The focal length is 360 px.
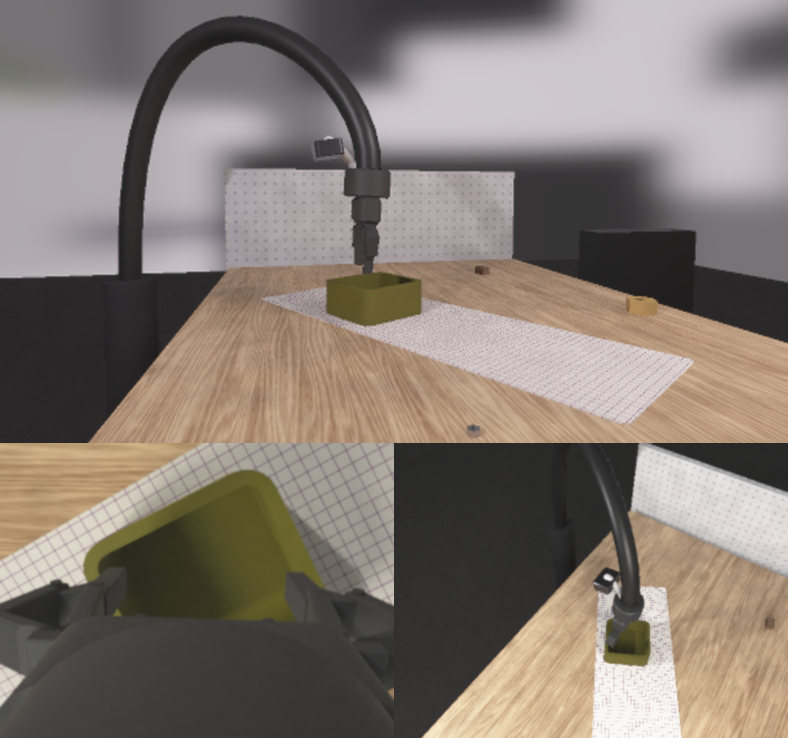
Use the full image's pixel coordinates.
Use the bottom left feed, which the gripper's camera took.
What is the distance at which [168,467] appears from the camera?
0.217 m

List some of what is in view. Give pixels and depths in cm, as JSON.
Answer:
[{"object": "tray", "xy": [208, 554], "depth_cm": 23.0}]

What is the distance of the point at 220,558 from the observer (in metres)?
0.231

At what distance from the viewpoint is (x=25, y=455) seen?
219 millimetres

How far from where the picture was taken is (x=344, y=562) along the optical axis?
0.232 m

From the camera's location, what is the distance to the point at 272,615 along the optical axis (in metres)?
0.241
